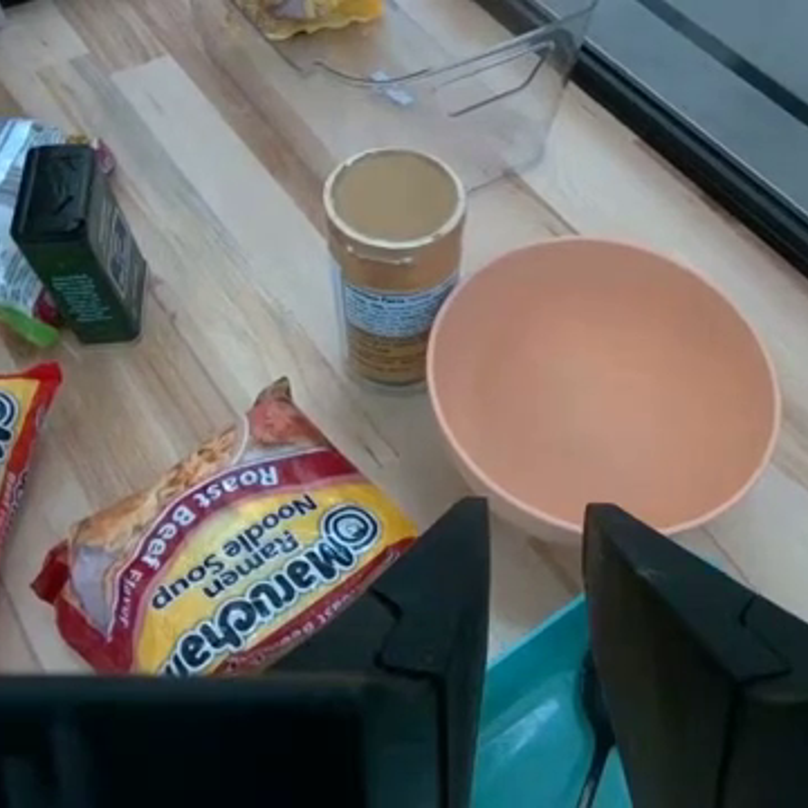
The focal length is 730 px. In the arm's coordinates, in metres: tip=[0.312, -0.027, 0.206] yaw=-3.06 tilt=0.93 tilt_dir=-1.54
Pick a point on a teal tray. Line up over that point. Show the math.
Teal tray: pixel (533, 748)
Spot straight below the gripper: (462, 746)
Offset right in the image ~ 0.028 m
Offset up in the image ~ -0.002 m
Image right, in the arm's axes = (cos(yaw), sin(yaw)) = (cos(-3.06), sin(-3.06)) = (-0.997, -0.082)
Image up, in the arm's axes = (-sin(yaw), cos(yaw)) = (0.082, -0.997)
Move = offset right * image right + offset up * image up = 0.028 * (-0.997, -0.082) + (-0.002) * (0.082, -0.997) = (-0.028, 0.000) m
New position = tip + move = (0.312, -0.027) + (-0.028, 0.000) = (0.284, -0.027) m
Distance to move = sqrt((-0.028)**2 + 0.000**2) = 0.028 m
Already lined up (within 0.02 m)? 0.028 >= 0.02, so no
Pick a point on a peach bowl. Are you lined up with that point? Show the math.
Peach bowl: pixel (602, 389)
Spot straight below the gripper: (462, 746)
Offset right in the image ~ 0.069 m
Offset up in the image ~ 0.163 m
Image right, in the arm's axes = (cos(yaw), sin(yaw)) = (cos(-3.06), sin(-3.06)) = (-0.997, -0.082)
Image up, in the arm's axes = (-sin(yaw), cos(yaw)) = (0.082, -0.997)
Move = offset right * image right + offset up * image up = 0.069 * (-0.997, -0.082) + 0.163 * (0.082, -0.997) = (-0.055, -0.168) m
New position = tip + move = (0.312, -0.027) + (-0.055, -0.168) = (0.257, -0.195) m
Distance to move = sqrt((-0.055)**2 + (-0.168)**2) = 0.177 m
Lined up (within 0.02 m)? 0.177 >= 0.02, so no
